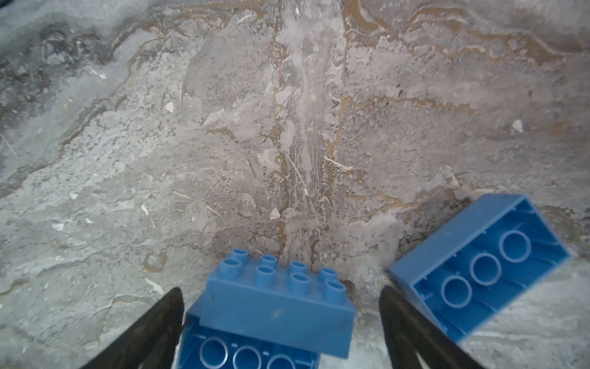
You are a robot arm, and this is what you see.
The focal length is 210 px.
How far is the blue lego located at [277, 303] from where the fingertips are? about 0.7 cm
